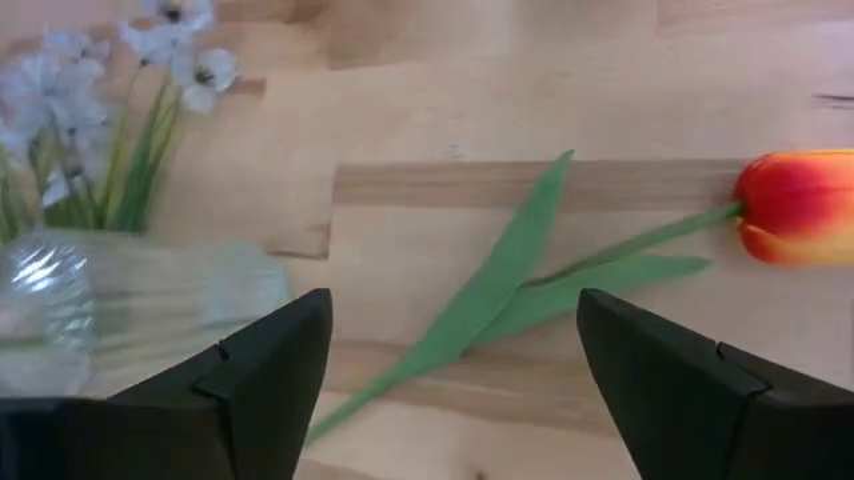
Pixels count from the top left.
Vertical direction from the gripper's centerline to the orange tulip seen at (798, 207) in wrist view ... up
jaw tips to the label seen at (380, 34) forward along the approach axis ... no label in this image
